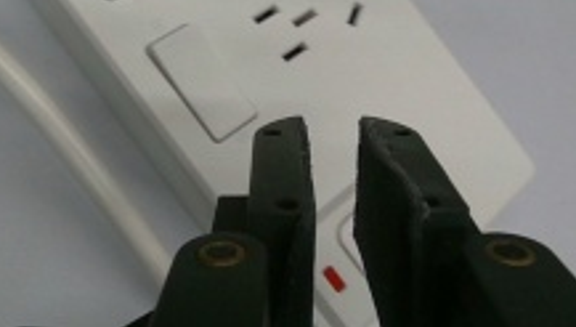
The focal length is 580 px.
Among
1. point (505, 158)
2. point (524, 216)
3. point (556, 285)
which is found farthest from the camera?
point (524, 216)

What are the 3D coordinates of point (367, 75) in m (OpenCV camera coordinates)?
(0.022, -0.024, 0.159)

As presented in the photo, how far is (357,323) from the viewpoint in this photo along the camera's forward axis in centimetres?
13.9

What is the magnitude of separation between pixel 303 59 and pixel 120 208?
61mm

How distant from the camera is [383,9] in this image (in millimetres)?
167

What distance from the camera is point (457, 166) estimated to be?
0.527 ft

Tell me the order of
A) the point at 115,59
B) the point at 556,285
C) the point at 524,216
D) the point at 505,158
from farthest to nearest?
the point at 524,216 → the point at 505,158 → the point at 115,59 → the point at 556,285

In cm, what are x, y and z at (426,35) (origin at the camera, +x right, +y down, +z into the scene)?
(4.1, -3.7, 16.9)

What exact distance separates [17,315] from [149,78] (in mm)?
66

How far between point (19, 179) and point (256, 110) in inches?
2.49

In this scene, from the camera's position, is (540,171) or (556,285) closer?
(556,285)

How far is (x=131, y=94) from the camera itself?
0.458 feet

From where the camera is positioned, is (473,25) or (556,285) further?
(473,25)

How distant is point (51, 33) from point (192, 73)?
0.156 ft

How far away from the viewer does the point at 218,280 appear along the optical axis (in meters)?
0.067

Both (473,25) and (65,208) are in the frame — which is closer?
(65,208)

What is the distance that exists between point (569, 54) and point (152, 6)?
15.9 cm

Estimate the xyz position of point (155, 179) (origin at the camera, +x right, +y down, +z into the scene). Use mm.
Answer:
(-37, 4, 159)

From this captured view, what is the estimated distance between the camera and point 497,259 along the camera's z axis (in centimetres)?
7.1

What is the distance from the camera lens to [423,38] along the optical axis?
16.8cm

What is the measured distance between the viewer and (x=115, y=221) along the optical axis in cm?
13.4

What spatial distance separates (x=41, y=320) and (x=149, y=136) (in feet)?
0.171

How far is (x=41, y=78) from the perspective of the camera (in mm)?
157
